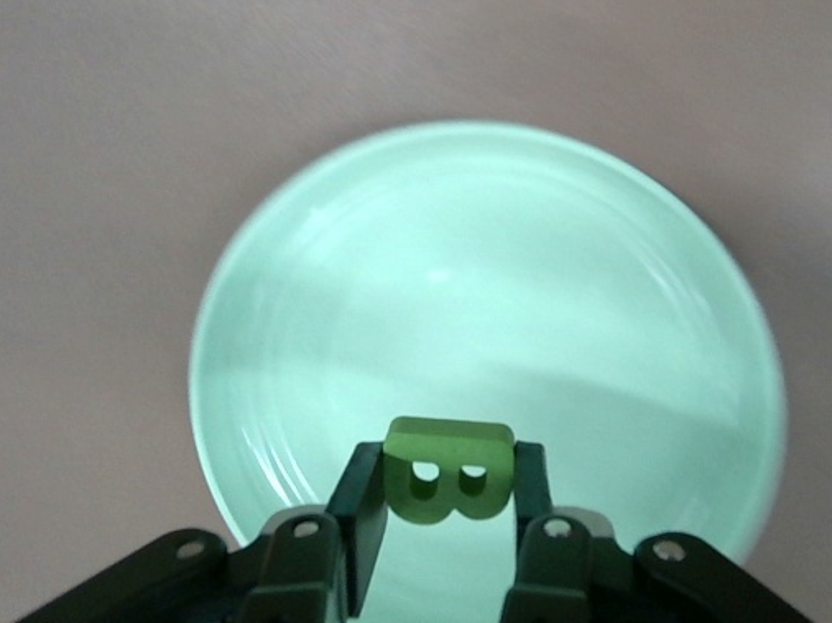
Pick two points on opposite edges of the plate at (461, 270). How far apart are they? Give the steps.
True span ≈ 18.9 cm
Edges: (195, 325), (774, 346)
Span in the image = √((774 − 195)² + (346 − 325)²) = 579 px
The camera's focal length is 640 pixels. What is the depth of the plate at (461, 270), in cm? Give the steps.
Distance from the camera = focal length × true span ÷ span in the image = 640 × 18.9 ÷ 579 = 20.9 cm
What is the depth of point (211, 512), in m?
0.260
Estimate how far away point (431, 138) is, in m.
0.200
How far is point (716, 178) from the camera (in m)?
0.218
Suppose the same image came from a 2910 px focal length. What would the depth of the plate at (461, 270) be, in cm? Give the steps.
Distance from the camera = focal length × true span ÷ span in the image = 2910 × 18.9 ÷ 579 = 95.0 cm
